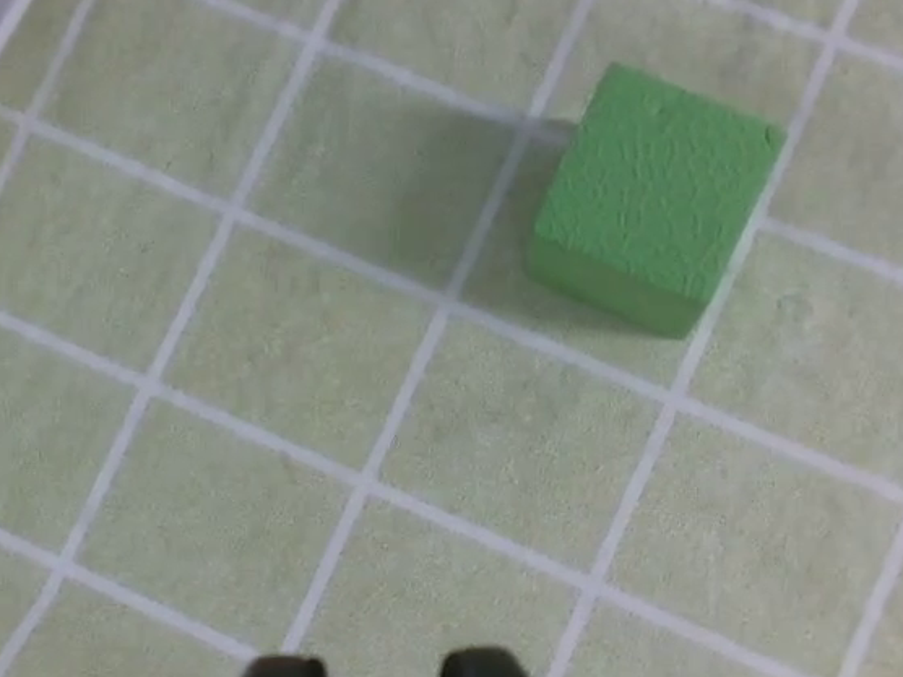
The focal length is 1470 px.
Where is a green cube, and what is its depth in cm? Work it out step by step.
Location: (656, 198)
Edges: (601, 310), (697, 97)
Span in pixels = sqrt((697 - 601)^2 + (310 - 97)^2) = 234 px
True span: about 4.5 cm
Distance from the camera = focal length * true span / span in pixels = 1470 * 4.5 / 234 = 28.3 cm
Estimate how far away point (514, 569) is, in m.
0.293
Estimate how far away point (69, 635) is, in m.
0.300
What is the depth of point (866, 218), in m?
0.299
